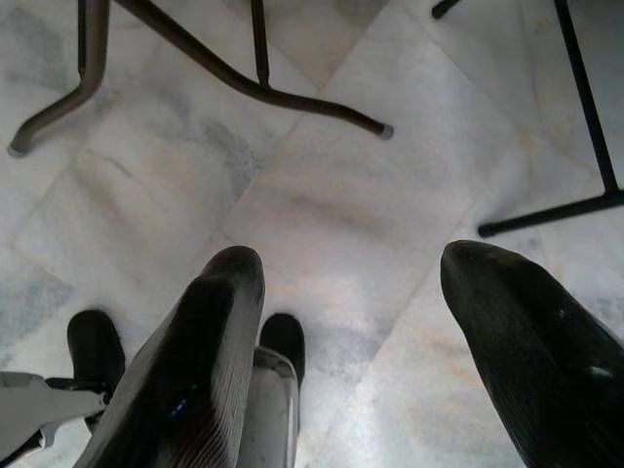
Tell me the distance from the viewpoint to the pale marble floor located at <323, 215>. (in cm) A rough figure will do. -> Depth: 66 cm.
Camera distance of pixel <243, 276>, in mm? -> The depth is 83 mm.
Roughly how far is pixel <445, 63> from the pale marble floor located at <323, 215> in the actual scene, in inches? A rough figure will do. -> Just about 15 in.
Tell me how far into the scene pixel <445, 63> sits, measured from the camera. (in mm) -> Depth: 723 mm.
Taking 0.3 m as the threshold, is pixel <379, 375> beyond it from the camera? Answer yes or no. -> yes
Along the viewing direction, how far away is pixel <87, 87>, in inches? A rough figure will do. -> Looks like 20 in.
